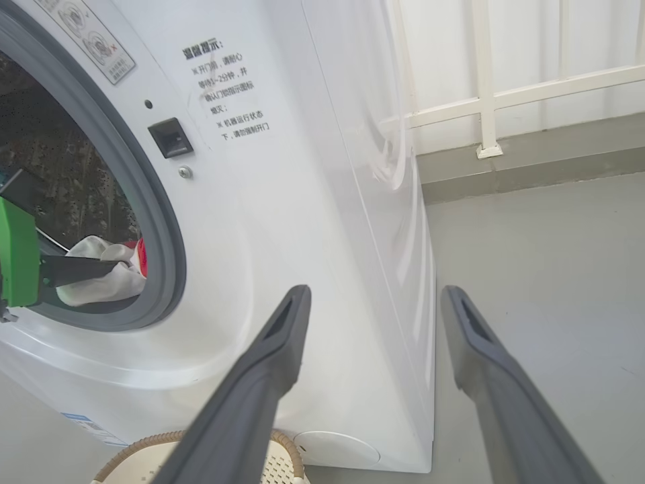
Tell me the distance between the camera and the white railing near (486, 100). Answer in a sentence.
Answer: The depth is 85.5 cm.
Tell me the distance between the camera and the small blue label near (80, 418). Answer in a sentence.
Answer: The depth is 55.2 cm.
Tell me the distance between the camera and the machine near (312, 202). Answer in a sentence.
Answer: The depth is 19.1 cm.
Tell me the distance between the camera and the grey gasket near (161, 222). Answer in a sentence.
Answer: The depth is 26.1 cm.
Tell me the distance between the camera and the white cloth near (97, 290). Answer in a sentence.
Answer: The depth is 36.9 cm.
